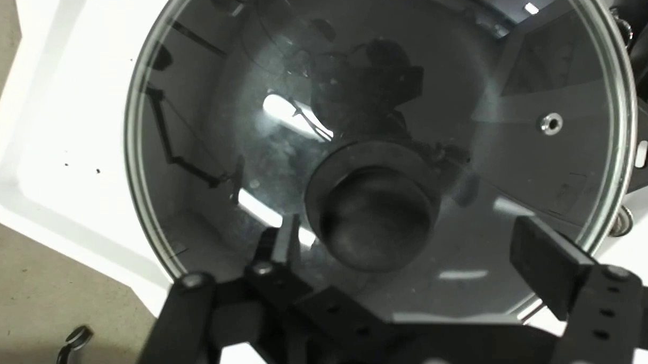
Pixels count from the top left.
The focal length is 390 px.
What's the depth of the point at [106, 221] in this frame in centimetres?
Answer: 35.4 cm
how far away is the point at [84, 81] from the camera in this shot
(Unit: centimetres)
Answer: 30.7 cm
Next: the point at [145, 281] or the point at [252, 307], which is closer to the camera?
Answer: the point at [252, 307]
